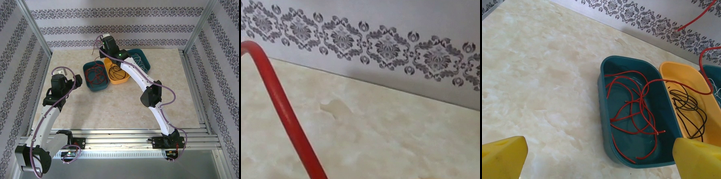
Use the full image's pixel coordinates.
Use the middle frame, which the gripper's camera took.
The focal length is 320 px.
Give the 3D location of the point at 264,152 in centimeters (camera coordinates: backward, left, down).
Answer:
(-39.0, 12.1, 8.0)

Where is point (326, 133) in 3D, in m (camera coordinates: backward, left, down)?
(-0.404, 0.044, 0.057)

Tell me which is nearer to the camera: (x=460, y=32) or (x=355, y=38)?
(x=460, y=32)

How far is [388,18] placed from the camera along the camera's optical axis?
14.15 inches

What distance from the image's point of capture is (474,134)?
396 millimetres

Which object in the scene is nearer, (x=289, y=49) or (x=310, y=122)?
(x=310, y=122)

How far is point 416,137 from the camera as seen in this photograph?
15.57 inches

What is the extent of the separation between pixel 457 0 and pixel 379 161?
0.20m

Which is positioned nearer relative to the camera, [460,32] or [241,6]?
[460,32]

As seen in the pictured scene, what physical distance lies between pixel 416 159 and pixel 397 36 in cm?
14.6

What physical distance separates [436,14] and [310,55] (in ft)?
0.63

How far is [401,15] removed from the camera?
35.1 cm

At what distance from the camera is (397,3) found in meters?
0.34

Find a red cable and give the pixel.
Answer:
[291,127]

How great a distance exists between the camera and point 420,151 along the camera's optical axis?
15.13 inches

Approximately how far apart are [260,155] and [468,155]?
0.25m

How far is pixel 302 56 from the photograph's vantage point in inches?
18.20

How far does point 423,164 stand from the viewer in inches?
14.68
